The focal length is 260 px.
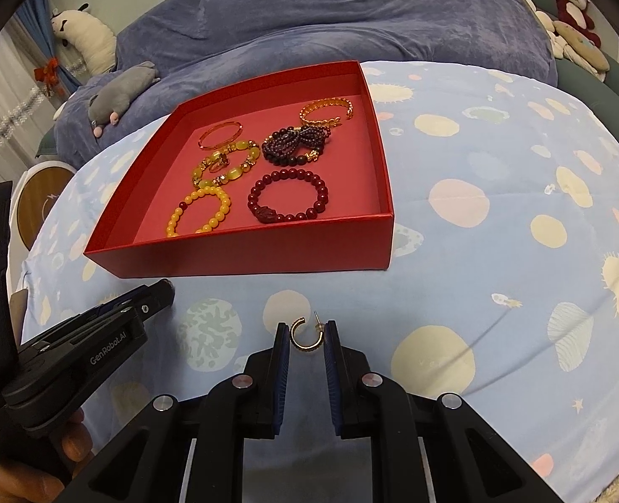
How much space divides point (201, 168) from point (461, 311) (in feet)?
0.869

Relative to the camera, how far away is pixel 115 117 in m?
0.768

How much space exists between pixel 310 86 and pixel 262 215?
19.4 centimetres

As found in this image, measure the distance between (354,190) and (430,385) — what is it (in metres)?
0.141

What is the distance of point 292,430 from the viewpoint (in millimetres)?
112

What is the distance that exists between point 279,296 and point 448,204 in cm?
13.2

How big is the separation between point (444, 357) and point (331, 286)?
0.252ft

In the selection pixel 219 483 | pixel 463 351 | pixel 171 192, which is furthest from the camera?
pixel 171 192

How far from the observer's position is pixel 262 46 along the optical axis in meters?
0.718

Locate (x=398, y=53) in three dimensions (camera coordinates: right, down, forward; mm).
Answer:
(279, -628, 609)

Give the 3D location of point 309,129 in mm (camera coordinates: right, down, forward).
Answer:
(0, -112, 221)

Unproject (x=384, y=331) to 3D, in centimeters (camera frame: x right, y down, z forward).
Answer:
(4.0, 4.2, 13.1)

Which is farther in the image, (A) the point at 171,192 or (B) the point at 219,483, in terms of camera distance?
(A) the point at 171,192

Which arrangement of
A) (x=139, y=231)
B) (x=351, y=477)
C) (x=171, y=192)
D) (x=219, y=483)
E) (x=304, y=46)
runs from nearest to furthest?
1. (x=219, y=483)
2. (x=351, y=477)
3. (x=139, y=231)
4. (x=171, y=192)
5. (x=304, y=46)

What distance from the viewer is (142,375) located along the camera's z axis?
145 millimetres

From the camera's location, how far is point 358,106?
0.837 ft

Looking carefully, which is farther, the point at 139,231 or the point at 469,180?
the point at 139,231

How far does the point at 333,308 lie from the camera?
0.476 ft

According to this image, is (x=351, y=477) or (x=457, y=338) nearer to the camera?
(x=351, y=477)

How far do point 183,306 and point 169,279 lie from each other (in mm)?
32

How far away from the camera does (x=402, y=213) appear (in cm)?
16.9

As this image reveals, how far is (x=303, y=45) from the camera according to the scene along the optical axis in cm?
64.9

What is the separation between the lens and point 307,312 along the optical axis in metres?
0.147
